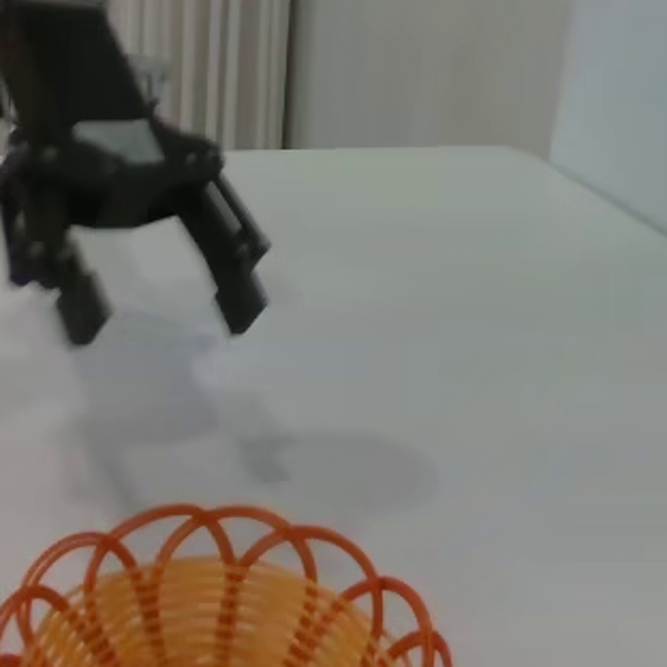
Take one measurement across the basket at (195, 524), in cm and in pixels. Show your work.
True size ~ 11.7 cm
Opposite edges: (11, 595), (420, 595)
Size in the image = 420 - 11 = 409 px
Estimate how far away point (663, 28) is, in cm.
85.3
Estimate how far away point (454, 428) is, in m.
0.57
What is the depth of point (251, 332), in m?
0.65
